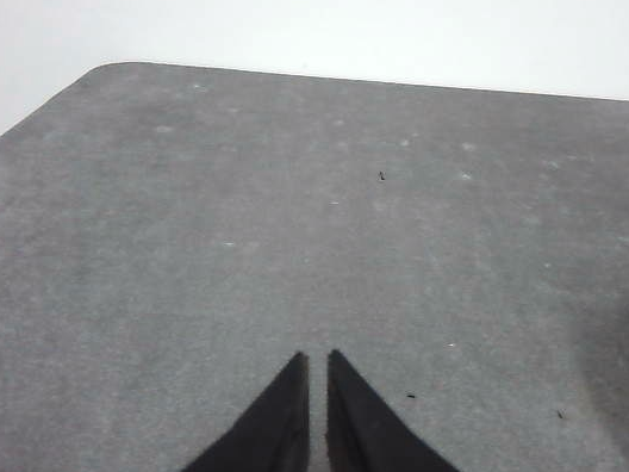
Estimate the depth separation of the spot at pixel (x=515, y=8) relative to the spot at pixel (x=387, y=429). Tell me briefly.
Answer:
The spot at pixel (x=515, y=8) sits 565 mm further back.
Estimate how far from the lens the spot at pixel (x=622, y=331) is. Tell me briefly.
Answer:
320 mm or so.
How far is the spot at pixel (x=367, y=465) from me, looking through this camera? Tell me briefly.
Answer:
The spot at pixel (x=367, y=465) sits about 76 mm away.
